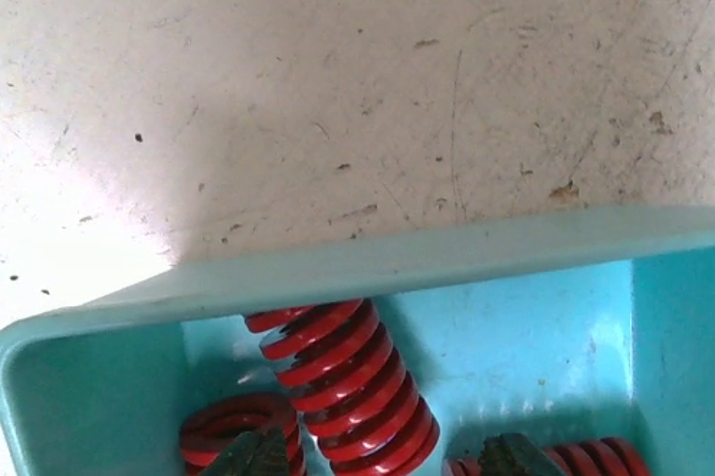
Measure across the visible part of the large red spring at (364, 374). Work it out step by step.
True size ≈ 2.6 cm
Edges: (301, 410), (399, 356)
Size in the image = √((399 - 301)² + (410 - 356)²) = 112 px
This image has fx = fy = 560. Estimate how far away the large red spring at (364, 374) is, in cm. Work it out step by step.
Distance from the camera = focal length · true size / size in the image = 560 · 2.6 / 112 = 13.0 cm
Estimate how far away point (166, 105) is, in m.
0.139
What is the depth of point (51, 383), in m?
0.088
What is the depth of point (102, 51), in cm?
13.5
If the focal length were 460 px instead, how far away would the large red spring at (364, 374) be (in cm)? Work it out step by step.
Distance from the camera = focal length · true size / size in the image = 460 · 2.6 / 112 = 10.7 cm
